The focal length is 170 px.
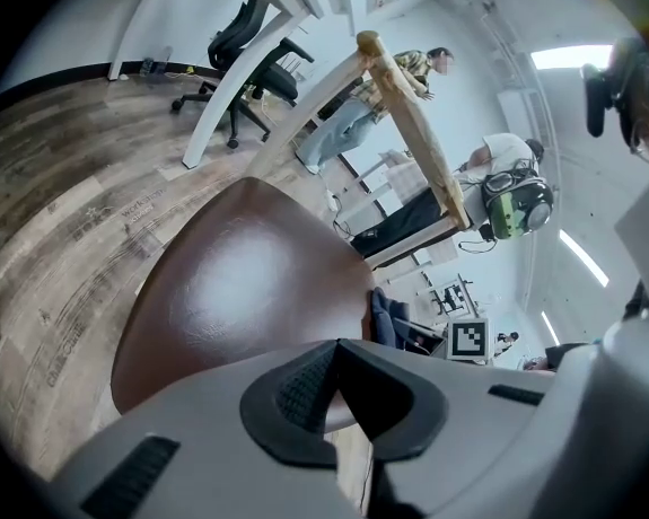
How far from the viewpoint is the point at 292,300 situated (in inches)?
8.50

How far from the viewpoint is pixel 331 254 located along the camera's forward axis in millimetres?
323

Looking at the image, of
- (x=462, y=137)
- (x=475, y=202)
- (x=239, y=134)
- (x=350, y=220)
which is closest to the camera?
(x=475, y=202)

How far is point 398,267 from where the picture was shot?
2.31 meters

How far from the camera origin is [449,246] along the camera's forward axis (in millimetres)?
1281

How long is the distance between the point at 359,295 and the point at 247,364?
11.32 inches

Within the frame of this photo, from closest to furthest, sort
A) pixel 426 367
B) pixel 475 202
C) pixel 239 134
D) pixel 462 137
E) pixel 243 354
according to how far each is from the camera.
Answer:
pixel 426 367 < pixel 243 354 < pixel 475 202 < pixel 239 134 < pixel 462 137

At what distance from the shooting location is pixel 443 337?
224 millimetres

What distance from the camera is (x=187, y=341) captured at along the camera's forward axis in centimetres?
11.4

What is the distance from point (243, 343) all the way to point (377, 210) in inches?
121.31

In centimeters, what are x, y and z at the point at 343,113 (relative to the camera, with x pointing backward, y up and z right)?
(-103.5, 109.9, 12.8)

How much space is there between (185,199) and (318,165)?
1.27 m

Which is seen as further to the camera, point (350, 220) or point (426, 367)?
point (350, 220)

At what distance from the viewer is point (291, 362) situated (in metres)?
0.08

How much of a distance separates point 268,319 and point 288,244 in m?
0.12

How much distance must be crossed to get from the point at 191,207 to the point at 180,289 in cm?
60.9

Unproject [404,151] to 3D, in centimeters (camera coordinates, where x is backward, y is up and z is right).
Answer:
(-157.2, 120.0, 87.1)

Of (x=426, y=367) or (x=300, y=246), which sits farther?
(x=300, y=246)

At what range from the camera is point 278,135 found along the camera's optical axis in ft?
0.69

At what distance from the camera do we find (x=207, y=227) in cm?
16.8

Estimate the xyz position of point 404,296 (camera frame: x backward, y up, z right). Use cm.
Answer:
(-196.1, -46.2, 99.7)

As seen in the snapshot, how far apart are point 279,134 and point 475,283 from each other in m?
4.94

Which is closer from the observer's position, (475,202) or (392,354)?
(392,354)
